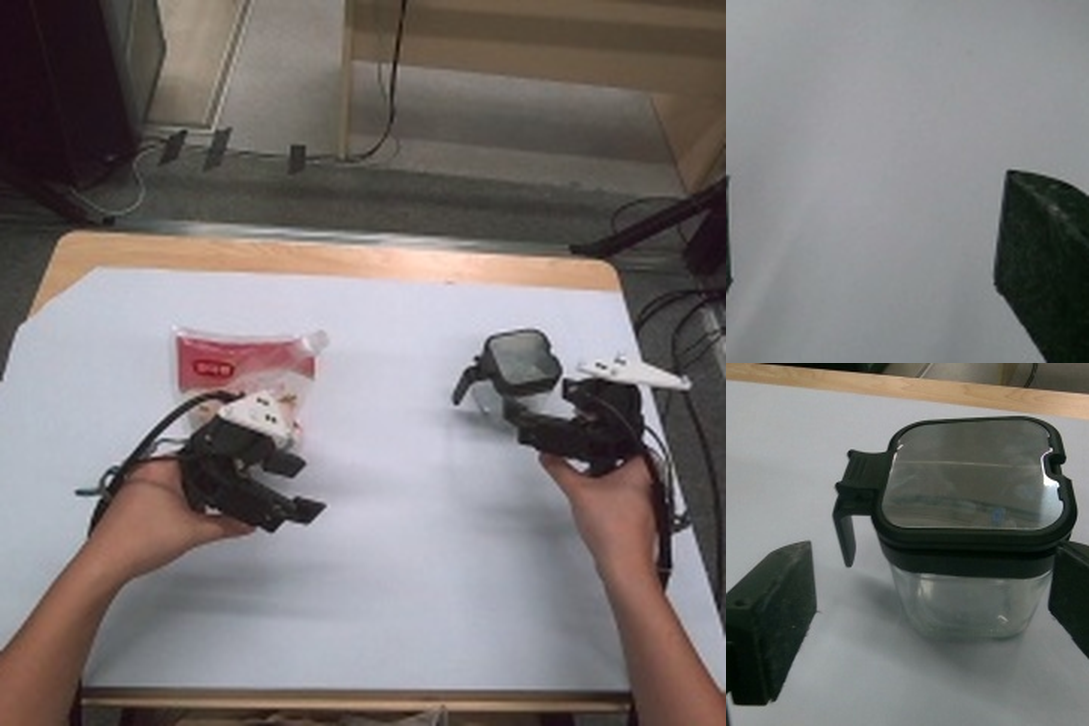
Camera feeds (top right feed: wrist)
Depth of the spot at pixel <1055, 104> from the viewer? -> about 0.232 meters
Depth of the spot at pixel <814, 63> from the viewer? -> about 0.200 meters
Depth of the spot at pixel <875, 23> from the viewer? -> about 0.218 meters
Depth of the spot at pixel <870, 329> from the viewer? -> about 0.166 meters
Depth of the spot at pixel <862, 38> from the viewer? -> about 0.213 meters
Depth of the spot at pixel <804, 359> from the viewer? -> about 0.154 meters
